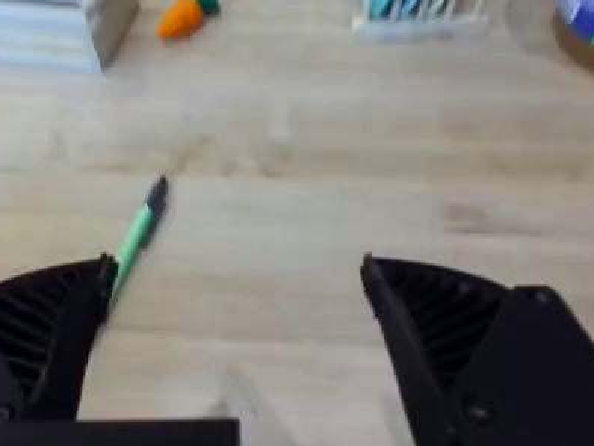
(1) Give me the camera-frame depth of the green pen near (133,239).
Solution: about 40.2 cm
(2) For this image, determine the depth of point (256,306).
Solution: about 38.7 cm
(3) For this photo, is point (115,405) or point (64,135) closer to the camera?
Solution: point (115,405)
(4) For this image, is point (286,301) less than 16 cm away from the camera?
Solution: no
